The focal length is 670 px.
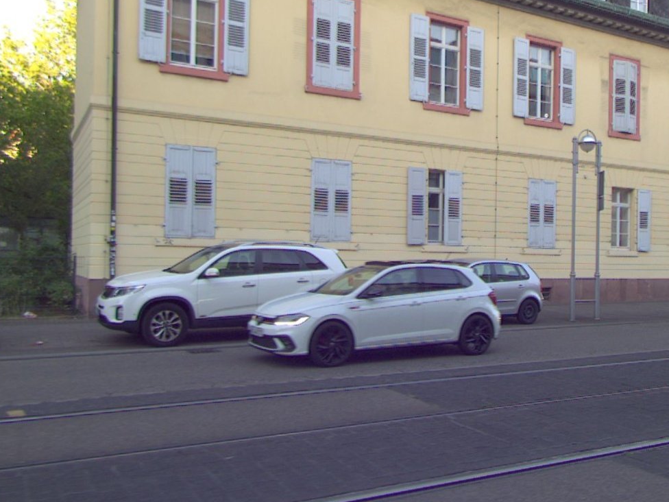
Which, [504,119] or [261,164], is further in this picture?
[504,119]

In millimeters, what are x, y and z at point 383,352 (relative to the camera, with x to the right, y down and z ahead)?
(757, 1487, 10273)

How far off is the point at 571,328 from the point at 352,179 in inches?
272

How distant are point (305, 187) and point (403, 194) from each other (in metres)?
2.86

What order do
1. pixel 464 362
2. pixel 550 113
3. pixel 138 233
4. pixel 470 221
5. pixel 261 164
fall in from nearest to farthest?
pixel 464 362 < pixel 138 233 < pixel 261 164 < pixel 470 221 < pixel 550 113

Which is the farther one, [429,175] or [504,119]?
[429,175]

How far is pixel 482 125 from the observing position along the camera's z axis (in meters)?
19.3

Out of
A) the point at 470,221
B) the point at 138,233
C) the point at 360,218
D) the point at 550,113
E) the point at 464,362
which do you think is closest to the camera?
the point at 464,362

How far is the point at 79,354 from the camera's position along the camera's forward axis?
10599mm

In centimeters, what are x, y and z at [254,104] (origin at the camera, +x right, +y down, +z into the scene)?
(-188, -339, 1650)

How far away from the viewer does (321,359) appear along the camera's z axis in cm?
974

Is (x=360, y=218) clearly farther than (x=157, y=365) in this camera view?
Yes

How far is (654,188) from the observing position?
22.4m

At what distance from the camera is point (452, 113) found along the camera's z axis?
1888 cm

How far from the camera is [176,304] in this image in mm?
11708

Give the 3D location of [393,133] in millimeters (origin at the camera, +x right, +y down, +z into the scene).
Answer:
(1590, -3042, 18057)

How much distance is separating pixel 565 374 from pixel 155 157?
10.9 m

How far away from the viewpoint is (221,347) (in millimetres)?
11163

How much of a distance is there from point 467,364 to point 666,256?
17337 millimetres

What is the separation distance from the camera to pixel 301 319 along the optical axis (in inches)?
392

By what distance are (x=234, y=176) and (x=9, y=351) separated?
705 cm

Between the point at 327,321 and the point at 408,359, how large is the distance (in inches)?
50.3

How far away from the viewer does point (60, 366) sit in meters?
9.27
